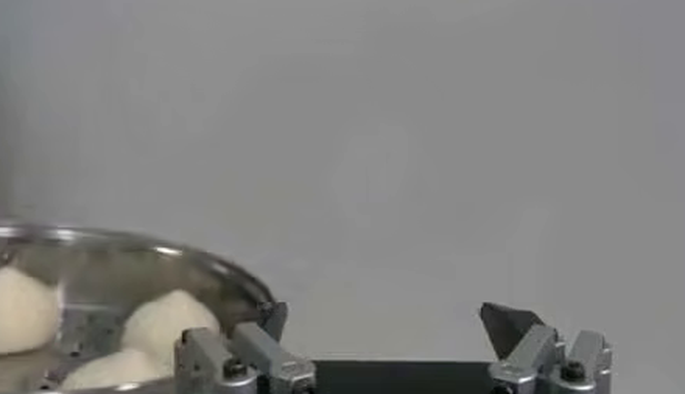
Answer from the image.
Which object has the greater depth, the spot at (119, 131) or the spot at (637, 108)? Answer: The farther one is the spot at (119, 131).
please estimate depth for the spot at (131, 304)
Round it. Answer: 47 cm from the camera.
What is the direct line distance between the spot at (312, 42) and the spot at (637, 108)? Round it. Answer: Around 37 cm.
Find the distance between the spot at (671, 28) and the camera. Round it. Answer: Approximately 42 cm.
